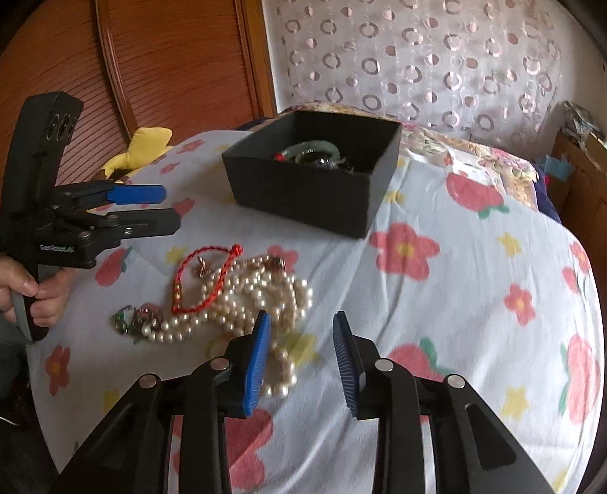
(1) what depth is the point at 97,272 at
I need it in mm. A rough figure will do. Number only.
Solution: 189
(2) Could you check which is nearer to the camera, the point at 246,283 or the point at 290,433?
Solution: point at 290,433
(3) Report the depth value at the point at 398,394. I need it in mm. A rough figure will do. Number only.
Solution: 60
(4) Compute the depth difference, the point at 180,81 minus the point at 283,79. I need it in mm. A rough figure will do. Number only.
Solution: -1126
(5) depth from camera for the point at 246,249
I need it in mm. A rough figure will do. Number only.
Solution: 188
